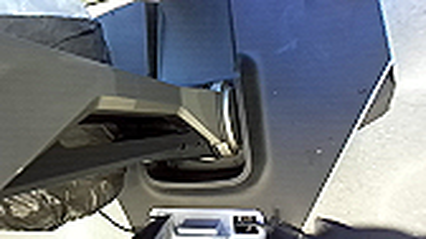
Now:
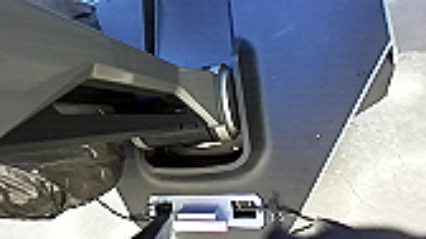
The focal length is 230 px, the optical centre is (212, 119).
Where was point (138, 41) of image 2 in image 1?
[140, 56]
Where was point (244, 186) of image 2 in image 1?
[246, 202]
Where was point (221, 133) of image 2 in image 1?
[224, 151]
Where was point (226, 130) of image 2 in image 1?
[229, 148]
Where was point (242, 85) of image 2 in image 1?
[244, 101]
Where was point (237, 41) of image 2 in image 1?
[239, 57]
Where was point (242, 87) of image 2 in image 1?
[244, 104]
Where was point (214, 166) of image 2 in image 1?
[215, 181]
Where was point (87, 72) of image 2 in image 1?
[92, 105]
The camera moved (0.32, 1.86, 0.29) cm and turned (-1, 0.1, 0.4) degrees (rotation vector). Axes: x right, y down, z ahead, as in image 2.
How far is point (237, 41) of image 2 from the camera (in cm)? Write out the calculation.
In image 1: (239, 57)
Lens distortion: small
Without the rotation = (239, 57) rotated by (1, -0.1, -0.4) degrees = (238, 52)
Parallax in y = 52 - 41 = 11 px
Pixels from centre = 52 - 119 = -67 px
Depth = (focal length * move down - pixels from centre * move ahead) / parallax = (230 * 1.86 - (-67) * 0.29) / 11 = (427.8 - (-19.43)) / 11 = 447.23 / 11 = 40.7 cm
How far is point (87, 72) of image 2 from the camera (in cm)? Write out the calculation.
In image 1: (92, 105)
Lens distortion: small
Without the rotation = (92, 105) rotated by (1, -0.1, -0.4) degrees = (91, 102)
Parallax in y = 102 - 72 = 30 px
Pixels from centre = 102 - 119 = -17 px
Depth = (focal length * move down - pixels from centre * move ahead) / parallax = (230 * 1.86 - (-17) * 0.29) / 30 = (427.8 - (-4.93)) / 30 = 432.73 / 30 = 14.4 cm
